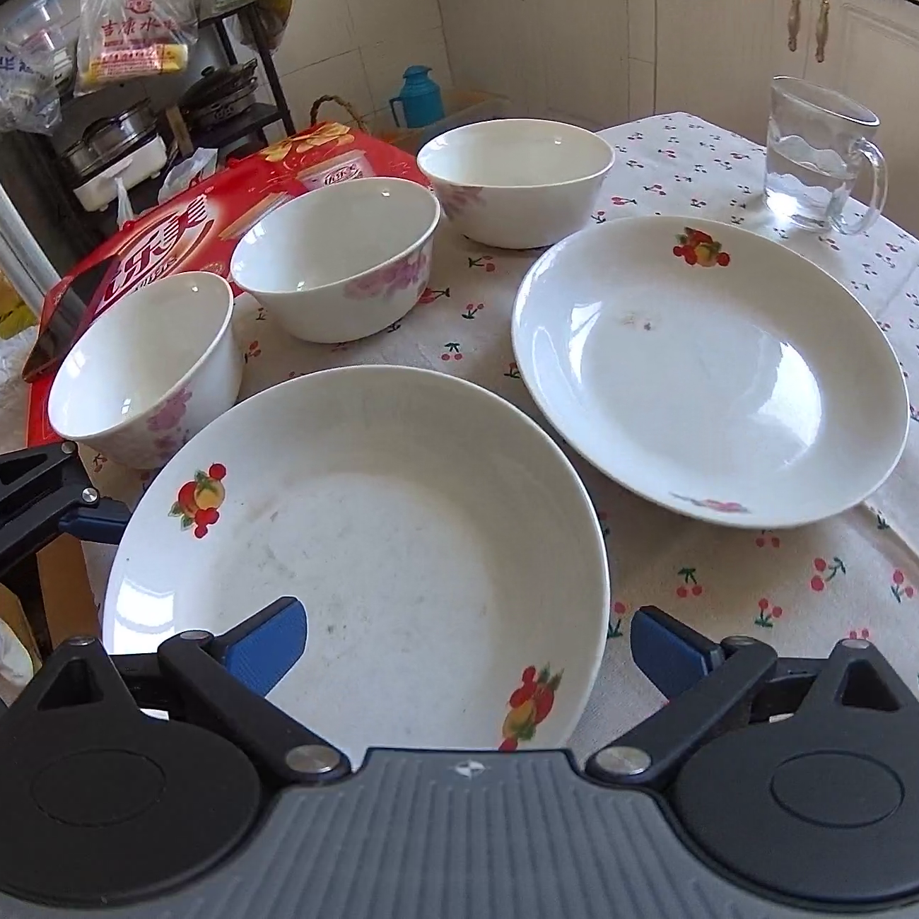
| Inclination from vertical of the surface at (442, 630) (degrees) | 87 degrees |
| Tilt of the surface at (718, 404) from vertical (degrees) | 89 degrees |
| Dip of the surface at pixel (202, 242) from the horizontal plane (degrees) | 1 degree |
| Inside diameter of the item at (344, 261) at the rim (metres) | 0.102 metres |
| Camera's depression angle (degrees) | 56 degrees |
